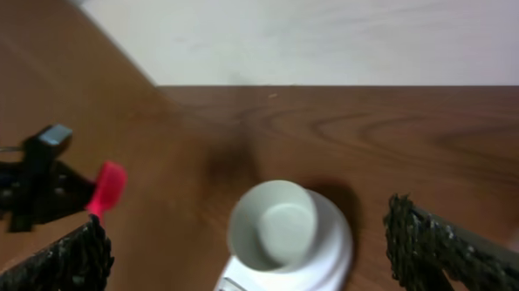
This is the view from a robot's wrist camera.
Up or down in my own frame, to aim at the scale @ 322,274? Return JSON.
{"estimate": "down"}
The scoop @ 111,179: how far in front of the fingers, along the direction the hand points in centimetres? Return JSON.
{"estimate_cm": 23.8}
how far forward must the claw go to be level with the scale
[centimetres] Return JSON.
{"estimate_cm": 15.9}
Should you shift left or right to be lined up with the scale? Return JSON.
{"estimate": "right"}
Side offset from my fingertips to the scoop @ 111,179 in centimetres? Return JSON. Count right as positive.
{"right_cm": -16.7}
